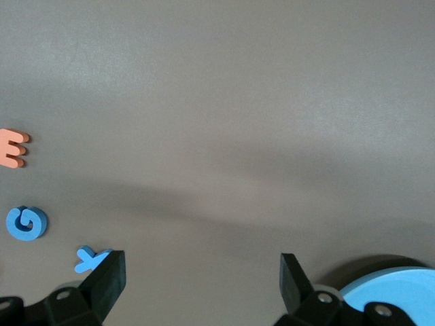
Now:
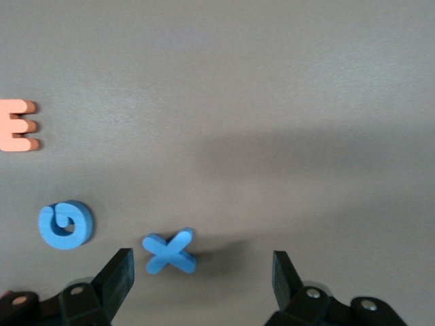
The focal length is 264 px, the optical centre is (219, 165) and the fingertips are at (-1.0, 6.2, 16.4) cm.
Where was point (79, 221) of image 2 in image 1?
[36, 224]
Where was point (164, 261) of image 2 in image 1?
[88, 267]
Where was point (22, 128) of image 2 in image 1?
[14, 152]
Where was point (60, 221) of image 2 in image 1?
[23, 221]
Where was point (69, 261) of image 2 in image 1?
[23, 249]
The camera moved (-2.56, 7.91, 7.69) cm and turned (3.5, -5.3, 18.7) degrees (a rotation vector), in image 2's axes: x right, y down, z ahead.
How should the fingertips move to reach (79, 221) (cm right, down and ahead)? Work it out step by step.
In image 1: (36, 224)
Lens distortion: small
Without the rotation = (36, 224) rotated by (-3.5, 5.3, -18.7) degrees = (96, 288)
Disparity in y = 288 - 221 = 67 px
Pixels from centre = 288 - 165 = 123 px
Depth = (focal length * move down - pixels from centre * move ahead) / disparity = (264 * 7.91 - 123 * 7.69) / 67 = (2088.24 - 945.87) / 67 = 1142.37 / 67 = 17.1 cm
Right of the camera = (x - centre x) * depth / focal length = (79 - 219) * 17.1 / 264 = -9.1 cm
Down from the camera = (y - centre y) * depth / focal length = (221 - 165) * 17.1 / 264 = 3.6 cm
From the fingertips = (right, down, depth) - fingertips = (-9.1, 3.6, 17.1) - (-1.0, 6.2, 16.4) = (-8.1, -2.6, 0.7) cm
Between the fingers? no
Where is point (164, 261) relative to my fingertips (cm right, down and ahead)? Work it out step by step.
In image 1: (88, 267)
Lens distortion: small
Without the rotation = (88, 267) rotated by (-3.5, 5.3, -18.7) degrees = (155, 315)
Disparity in y = 315 - 261 = 54 px
Pixels from centre = 315 - 165 = 150 px
Depth = (focal length * move down - pixels from centre * move ahead) / disparity = (264 * 7.91 - 150 * 7.69) / 54 = (2088.24 - 1153.5) / 54 = 934.74 / 54 = 17.3 cm
Right of the camera = (x - centre x) * depth / focal length = (164 - 219) * 17.3 / 264 = -3.6 cm
Down from the camera = (y - centre y) * depth / focal length = (261 - 165) * 17.3 / 264 = 6.3 cm
From the fingertips = (right, down, depth) - fingertips = (-3.6, 6.3, 17.3) - (-1.0, 6.2, 16.4) = (-2.6, 0.1, 0.9) cm
Between the fingers? maybe
